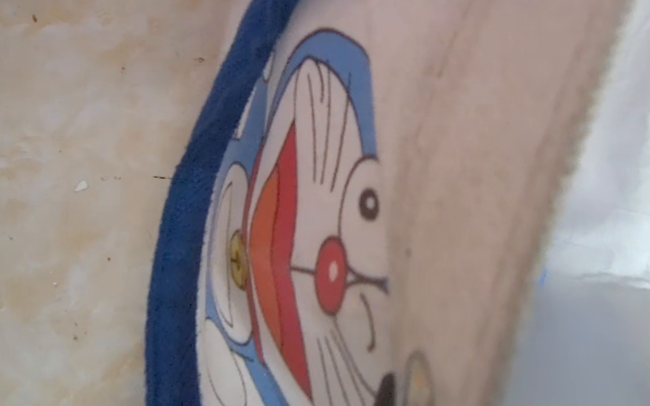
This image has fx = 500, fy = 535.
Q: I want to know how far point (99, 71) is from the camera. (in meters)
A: 0.339 meters.
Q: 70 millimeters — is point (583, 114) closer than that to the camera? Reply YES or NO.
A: YES.
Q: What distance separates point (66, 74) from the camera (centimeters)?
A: 34.0 centimeters.
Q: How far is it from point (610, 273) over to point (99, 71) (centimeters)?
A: 32.5 centimeters.
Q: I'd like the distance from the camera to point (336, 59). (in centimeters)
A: 12.6 centimeters.
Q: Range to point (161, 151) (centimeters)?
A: 34.1 centimeters.
